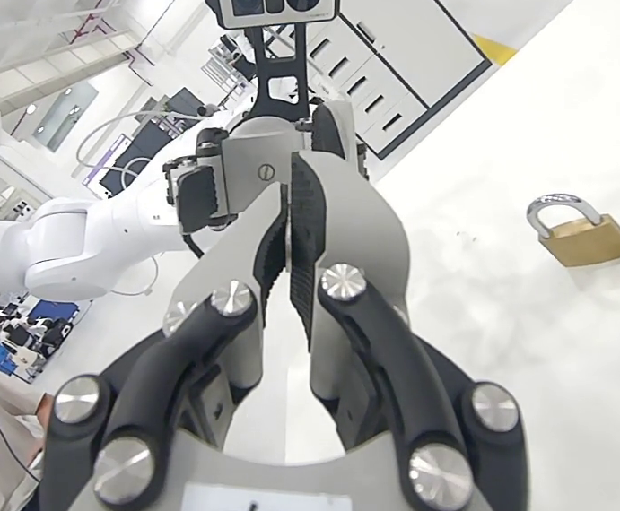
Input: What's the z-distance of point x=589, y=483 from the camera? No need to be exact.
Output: Looks like 0.23 m.
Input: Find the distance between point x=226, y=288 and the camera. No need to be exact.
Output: That's 0.09 m.
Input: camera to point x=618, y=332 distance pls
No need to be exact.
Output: 0.26 m, roughly.
